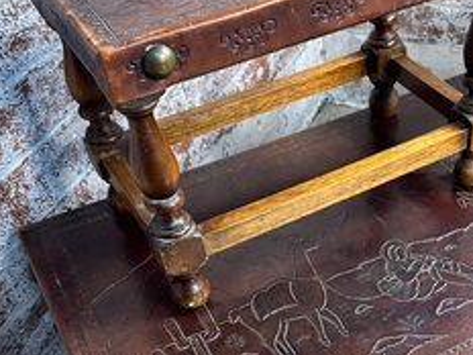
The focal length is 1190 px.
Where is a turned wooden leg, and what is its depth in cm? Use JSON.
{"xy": [166, 205], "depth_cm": 99.1}
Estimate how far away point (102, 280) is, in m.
1.118
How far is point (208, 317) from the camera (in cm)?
108.3
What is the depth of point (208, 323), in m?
1.077
